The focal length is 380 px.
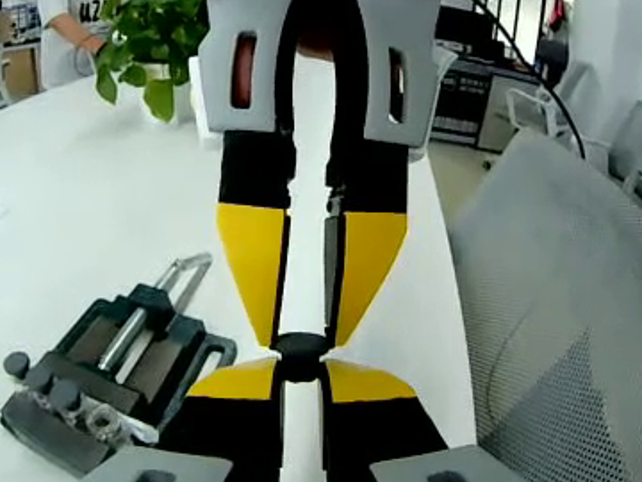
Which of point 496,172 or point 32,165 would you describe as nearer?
point 496,172

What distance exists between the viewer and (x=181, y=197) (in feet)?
1.507

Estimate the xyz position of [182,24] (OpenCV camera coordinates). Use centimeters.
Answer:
(-24.9, -39.2, 57.0)

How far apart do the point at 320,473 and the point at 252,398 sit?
0.507ft

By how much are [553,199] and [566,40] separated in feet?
7.623

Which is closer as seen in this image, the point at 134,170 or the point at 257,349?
the point at 257,349

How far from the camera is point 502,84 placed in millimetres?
2283

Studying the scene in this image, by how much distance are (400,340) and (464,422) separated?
90mm

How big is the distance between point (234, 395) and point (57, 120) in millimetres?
908

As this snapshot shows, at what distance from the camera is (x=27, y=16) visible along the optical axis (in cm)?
339.2

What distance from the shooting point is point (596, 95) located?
1.539m

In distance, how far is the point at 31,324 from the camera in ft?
0.825

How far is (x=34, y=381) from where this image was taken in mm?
154

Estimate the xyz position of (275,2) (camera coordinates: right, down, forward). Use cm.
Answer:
(-1.4, -7.7, 10.4)

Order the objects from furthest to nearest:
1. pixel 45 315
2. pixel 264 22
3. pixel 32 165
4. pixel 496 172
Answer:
1. pixel 32 165
2. pixel 496 172
3. pixel 45 315
4. pixel 264 22

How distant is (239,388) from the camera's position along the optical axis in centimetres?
9.1

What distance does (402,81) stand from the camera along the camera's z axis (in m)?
0.116

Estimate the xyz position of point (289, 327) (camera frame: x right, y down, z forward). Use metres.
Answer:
(-0.025, 0.071, 0.302)

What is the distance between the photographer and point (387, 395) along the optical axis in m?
0.092

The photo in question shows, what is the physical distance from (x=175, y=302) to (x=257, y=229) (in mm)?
227

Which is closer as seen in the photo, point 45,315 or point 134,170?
point 45,315

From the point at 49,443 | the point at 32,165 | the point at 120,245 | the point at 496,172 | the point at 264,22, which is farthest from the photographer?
the point at 32,165

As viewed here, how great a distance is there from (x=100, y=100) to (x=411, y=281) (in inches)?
36.32
